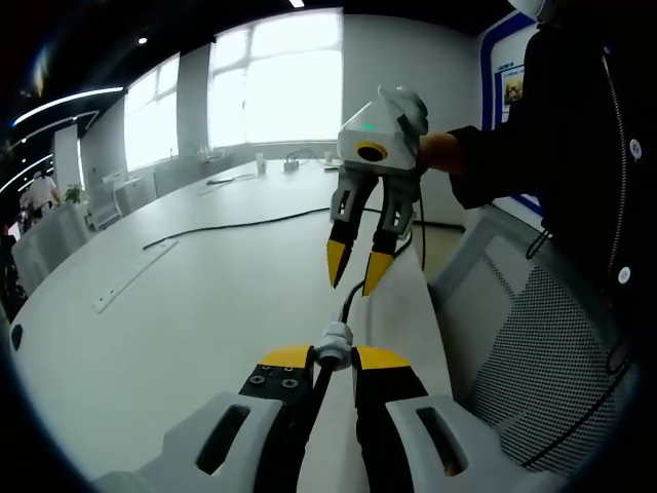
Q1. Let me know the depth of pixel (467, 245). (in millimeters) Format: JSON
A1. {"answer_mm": 286}

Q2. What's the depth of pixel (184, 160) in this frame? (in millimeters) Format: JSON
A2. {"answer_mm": 2209}

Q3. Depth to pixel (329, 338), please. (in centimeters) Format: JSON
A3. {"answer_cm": 12}

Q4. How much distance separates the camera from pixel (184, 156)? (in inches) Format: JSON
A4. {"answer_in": 96}

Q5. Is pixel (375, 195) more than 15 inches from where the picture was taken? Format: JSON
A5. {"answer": true}

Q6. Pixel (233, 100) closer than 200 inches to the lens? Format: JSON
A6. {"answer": true}

